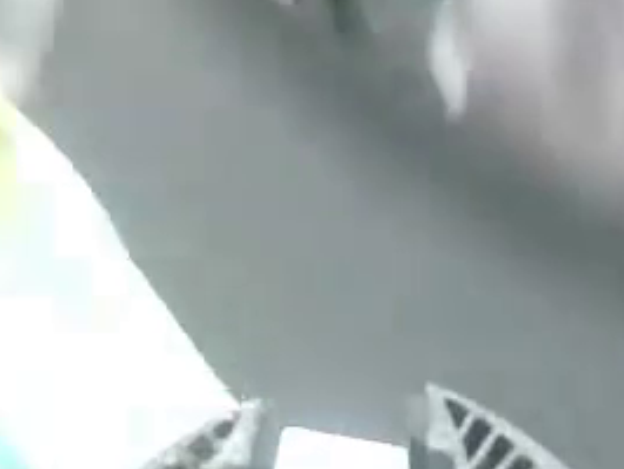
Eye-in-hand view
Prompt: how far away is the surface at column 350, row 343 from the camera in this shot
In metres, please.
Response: About 0.445 m

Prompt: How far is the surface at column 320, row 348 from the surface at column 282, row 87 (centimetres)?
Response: About 20.3 cm

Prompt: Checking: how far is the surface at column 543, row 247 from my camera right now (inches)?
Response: About 20.4 in

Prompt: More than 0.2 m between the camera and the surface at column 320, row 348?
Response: Yes

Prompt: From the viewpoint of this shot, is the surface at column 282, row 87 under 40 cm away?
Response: No

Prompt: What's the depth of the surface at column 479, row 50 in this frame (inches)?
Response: About 25.8 in

